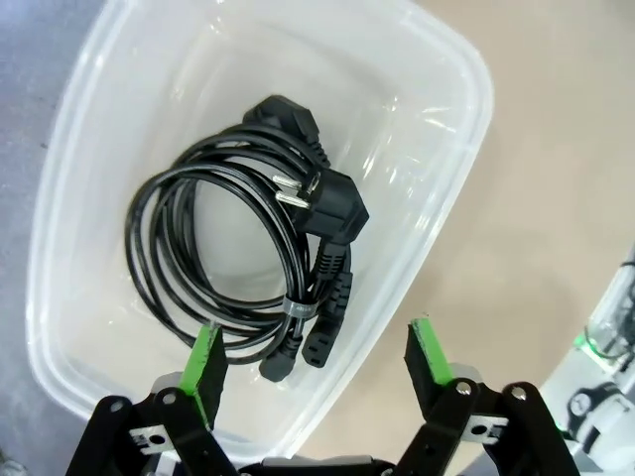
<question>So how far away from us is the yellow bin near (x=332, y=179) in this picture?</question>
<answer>I can't spot any yellow bin.</answer>
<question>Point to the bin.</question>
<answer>(x=466, y=110)</answer>
